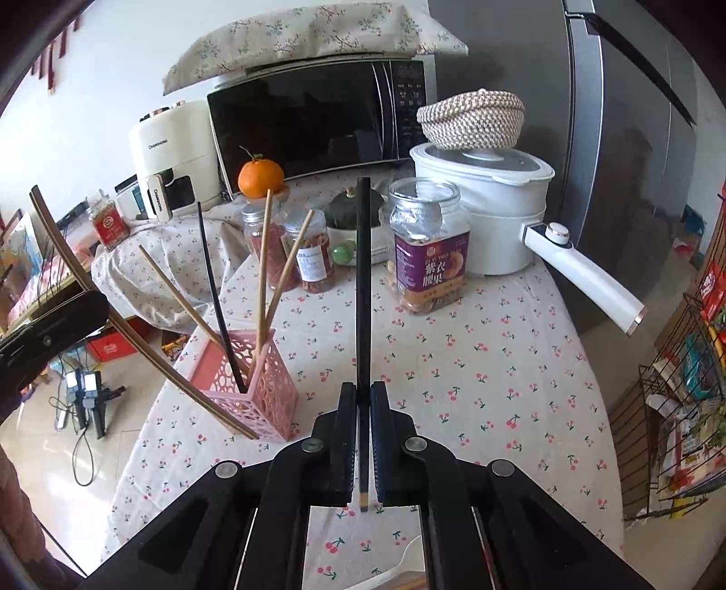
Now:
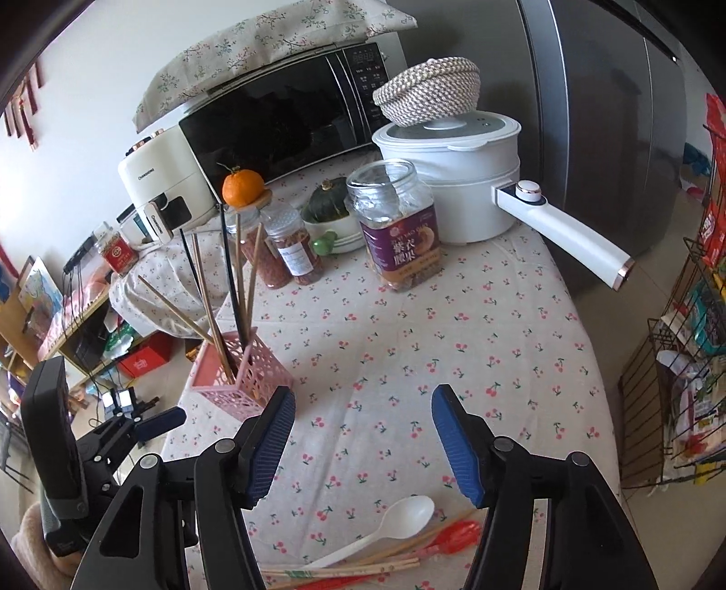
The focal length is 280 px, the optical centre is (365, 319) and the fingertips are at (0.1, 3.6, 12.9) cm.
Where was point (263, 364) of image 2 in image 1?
[274, 373]
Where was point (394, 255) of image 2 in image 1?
[424, 276]
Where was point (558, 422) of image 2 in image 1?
[572, 454]
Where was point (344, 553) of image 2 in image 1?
[365, 587]
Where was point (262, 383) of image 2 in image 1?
[271, 395]
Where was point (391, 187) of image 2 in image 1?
[437, 205]
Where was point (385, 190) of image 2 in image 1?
[429, 208]
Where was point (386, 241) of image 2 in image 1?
[421, 259]
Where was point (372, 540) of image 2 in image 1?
[394, 574]
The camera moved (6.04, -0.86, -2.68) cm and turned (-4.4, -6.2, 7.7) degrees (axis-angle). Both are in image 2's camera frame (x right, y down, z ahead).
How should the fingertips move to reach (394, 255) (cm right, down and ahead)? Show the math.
Match in image 1: (424, 276)
Lens distortion: small
Without the rotation = (424, 276) rotated by (4.4, 6.2, -7.7) degrees = (450, 242)
Shift in x = 450 - 394 = 56 px
Pixels from centre = 450 - 365 = 85 px
Depth = (focal length * move right - pixels from centre * move ahead) / shift = (280 * 6.04 - 85 * (-2.68)) / 56 = (1691.2 - (-227.8)) / 56 = 1919 / 56 = 34.3 cm
Right of the camera ~ 3.7 cm
Down from the camera ~ -7.9 cm
Offset = (right, down, depth) - fingertips = (3.7, -7.9, 34.3) - (0.1, 3.6, 12.9) = (3.6, -11.5, 21.4) cm
Would the fingertips close on that exact spot? no
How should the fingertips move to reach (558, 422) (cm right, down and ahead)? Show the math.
Match in image 1: (572, 454)
Lens distortion: too large to triangulate
Depth by eye ~ 21.7 cm
Right of the camera ~ 19.3 cm
Down from the camera ~ 10.3 cm
Offset = (right, down, depth) - fingertips = (19.3, 10.3, 21.7) - (0.1, 3.6, 12.9) = (19.2, 6.7, 8.8) cm
Would the fingertips close on that exact spot? no
